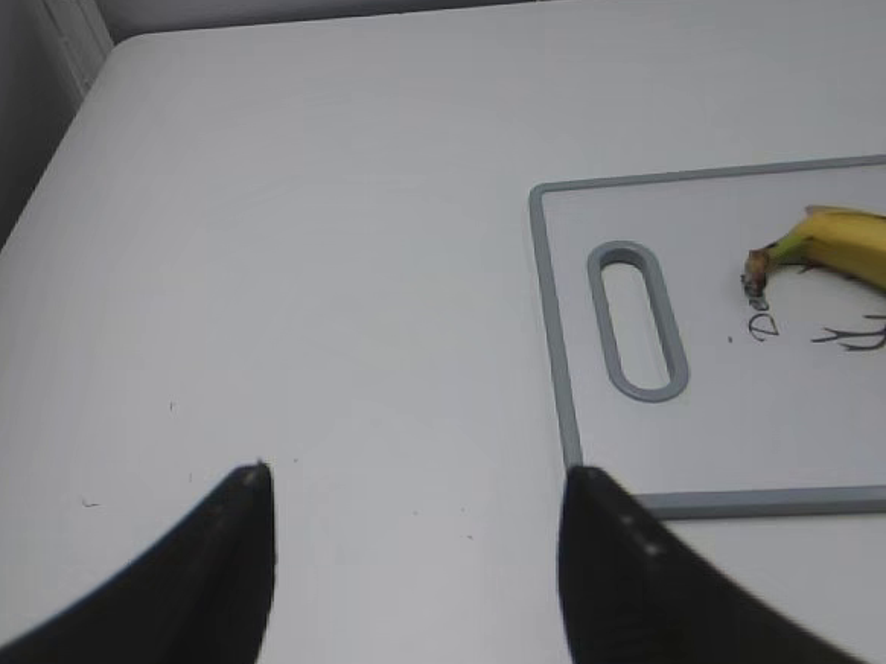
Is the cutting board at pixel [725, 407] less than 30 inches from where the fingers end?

Yes

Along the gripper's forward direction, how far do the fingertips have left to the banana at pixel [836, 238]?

11.6 inches

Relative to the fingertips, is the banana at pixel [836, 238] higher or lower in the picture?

Higher

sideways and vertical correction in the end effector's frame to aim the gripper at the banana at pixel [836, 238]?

Right: 9.0 inches, down: 1.0 inches

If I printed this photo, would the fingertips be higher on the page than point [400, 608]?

Yes

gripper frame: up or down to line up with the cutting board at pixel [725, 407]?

Down

